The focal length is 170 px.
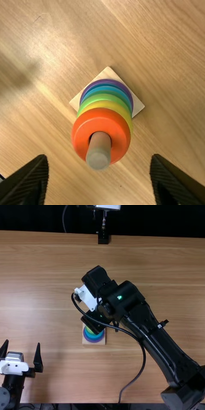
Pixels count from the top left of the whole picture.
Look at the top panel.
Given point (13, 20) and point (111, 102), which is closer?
point (111, 102)

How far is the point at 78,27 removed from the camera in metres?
0.254

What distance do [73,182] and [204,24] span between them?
33.9 cm

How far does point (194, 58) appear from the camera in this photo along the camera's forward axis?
0.255 meters

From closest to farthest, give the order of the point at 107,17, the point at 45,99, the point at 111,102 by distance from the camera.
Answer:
the point at 111,102
the point at 107,17
the point at 45,99

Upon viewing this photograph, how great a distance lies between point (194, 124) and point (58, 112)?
0.226 meters

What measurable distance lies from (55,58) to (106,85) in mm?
107

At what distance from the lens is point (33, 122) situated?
11.26 inches

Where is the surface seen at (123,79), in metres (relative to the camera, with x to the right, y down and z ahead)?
(0.033, -0.036, 0.267)

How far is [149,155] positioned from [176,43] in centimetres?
18.7

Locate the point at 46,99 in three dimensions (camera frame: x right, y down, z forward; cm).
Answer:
(-9.5, -0.5, 27.7)

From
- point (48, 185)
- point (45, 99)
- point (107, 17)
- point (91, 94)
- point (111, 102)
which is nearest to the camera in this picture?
point (48, 185)

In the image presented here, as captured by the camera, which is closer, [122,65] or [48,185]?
[48,185]

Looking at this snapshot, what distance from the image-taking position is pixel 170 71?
0.856 ft

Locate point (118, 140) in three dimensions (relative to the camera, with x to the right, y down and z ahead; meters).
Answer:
(0.012, 0.028, 0.124)

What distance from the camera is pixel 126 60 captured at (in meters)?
0.260

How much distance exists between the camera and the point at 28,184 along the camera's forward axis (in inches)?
2.38

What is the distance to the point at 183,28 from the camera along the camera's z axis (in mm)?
248

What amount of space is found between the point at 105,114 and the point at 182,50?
0.645 feet

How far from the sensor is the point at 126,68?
0.863 ft

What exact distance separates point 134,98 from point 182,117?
3.64 inches

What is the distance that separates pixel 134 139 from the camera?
0.284 m

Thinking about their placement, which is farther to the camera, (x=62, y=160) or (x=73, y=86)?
(x=62, y=160)
